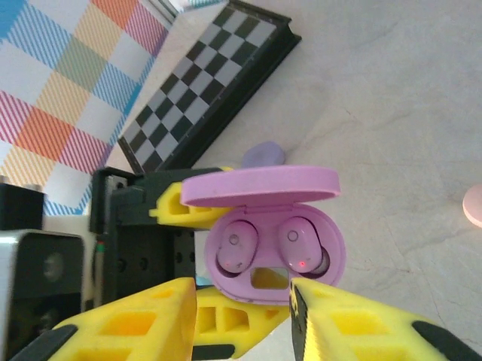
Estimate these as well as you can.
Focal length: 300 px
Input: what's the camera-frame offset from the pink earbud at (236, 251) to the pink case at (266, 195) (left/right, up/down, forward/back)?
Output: Right: 0.010 m, then up: 0.024 m, then back: 0.024 m
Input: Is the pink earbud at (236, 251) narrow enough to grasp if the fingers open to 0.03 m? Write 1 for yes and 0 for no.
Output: 1
